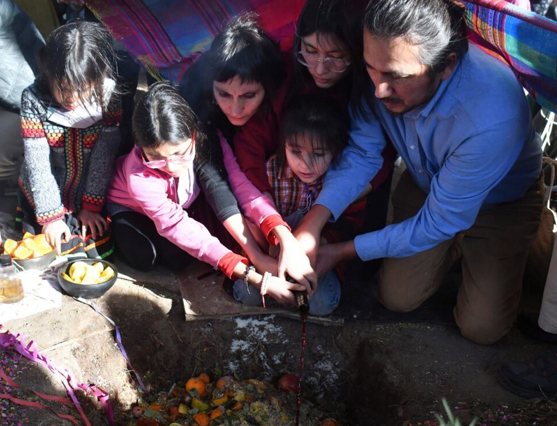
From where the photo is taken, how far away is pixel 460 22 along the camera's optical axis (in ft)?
7.50

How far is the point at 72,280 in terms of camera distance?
2953 millimetres

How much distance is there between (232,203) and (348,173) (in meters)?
0.63

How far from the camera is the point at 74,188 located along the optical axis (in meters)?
3.29

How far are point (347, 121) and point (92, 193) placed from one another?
1531mm

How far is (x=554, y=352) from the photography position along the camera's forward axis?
2601mm

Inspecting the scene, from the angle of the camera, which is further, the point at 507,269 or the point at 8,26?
the point at 8,26

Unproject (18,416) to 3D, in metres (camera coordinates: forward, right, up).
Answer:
(2.28, -1.08, -0.84)

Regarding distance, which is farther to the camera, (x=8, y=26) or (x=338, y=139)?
(x=8, y=26)

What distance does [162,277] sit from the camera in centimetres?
329

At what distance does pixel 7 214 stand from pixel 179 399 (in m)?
1.86

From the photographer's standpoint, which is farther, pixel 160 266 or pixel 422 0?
pixel 160 266

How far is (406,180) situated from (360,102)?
2.20ft

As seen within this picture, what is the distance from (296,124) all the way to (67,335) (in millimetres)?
1567

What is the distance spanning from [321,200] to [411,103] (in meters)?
0.72

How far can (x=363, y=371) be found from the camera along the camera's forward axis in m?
2.90

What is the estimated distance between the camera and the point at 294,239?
8.95 feet

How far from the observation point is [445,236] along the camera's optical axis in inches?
104

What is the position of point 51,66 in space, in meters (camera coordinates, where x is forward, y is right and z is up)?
(2.85, -1.18, 0.76)

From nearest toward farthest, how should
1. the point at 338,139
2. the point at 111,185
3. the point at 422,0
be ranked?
the point at 422,0
the point at 338,139
the point at 111,185

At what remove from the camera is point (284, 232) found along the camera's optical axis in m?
2.75

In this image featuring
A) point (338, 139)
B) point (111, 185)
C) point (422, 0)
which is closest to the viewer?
point (422, 0)

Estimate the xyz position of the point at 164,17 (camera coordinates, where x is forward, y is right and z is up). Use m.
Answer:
(3.25, -0.67, 1.15)
